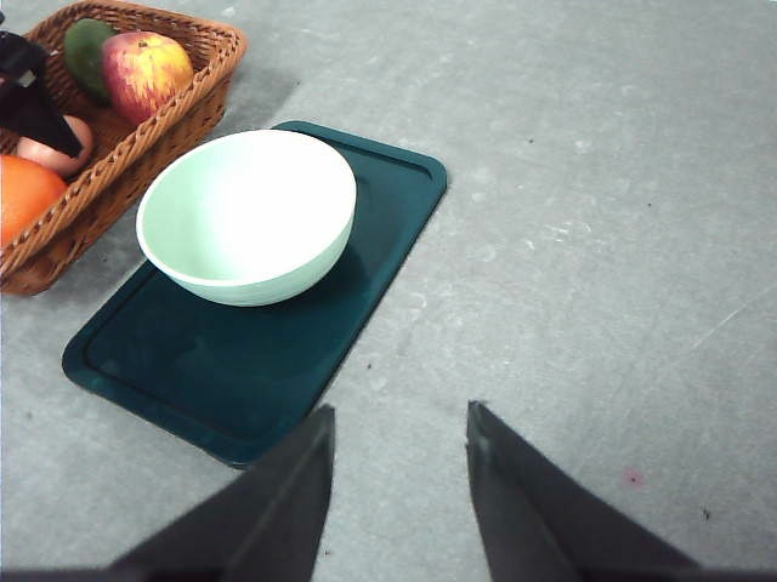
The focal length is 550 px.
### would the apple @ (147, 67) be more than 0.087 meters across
no

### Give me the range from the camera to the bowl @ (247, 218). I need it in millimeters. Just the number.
387

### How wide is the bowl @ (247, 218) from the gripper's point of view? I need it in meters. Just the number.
0.13

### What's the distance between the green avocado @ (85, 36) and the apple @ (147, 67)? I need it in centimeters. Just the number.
9

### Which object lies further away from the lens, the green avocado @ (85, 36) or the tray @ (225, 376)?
green avocado

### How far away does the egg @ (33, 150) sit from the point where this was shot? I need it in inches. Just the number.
16

